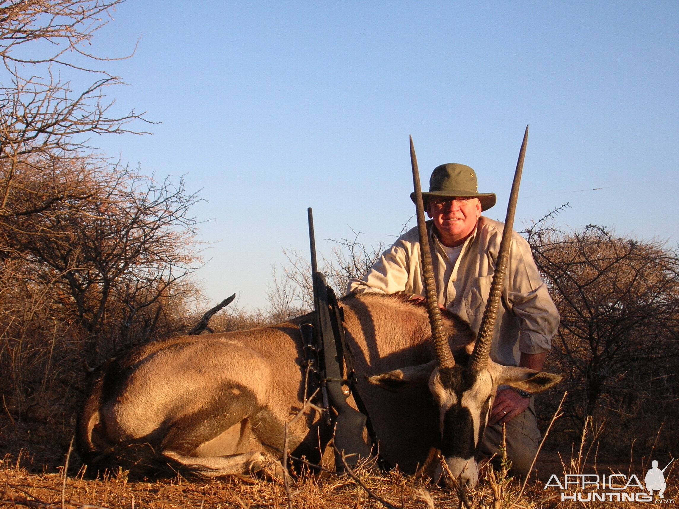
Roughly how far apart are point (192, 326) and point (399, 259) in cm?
434

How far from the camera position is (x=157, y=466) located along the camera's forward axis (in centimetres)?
366

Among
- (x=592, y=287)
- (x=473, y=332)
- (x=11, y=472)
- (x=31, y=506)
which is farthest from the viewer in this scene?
(x=592, y=287)

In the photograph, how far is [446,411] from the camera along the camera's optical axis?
149 inches

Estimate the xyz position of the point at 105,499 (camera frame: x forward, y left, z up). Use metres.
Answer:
(3.22, 1.18, -1.24)

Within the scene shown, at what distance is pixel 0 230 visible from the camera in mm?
7712

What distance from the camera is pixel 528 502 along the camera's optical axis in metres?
3.21

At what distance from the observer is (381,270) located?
204 inches

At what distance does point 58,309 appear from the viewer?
26.1 feet

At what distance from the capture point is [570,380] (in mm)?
6355

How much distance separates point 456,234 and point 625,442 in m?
2.59

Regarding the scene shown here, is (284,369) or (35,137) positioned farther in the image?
(35,137)

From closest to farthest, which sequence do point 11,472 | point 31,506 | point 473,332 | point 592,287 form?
point 31,506 → point 11,472 → point 473,332 → point 592,287

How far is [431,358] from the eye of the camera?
4480mm

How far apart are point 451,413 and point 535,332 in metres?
1.18

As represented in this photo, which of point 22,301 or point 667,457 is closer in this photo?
point 667,457

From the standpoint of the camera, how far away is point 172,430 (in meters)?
3.82

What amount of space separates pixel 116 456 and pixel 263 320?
9.77 m

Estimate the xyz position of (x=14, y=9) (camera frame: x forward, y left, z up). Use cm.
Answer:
(706, 362, 272)

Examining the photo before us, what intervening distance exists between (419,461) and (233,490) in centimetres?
143

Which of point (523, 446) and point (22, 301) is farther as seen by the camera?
point (22, 301)

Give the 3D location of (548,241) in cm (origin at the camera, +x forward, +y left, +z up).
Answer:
(832, -274, 17)

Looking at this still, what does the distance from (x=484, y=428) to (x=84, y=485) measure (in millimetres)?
2330
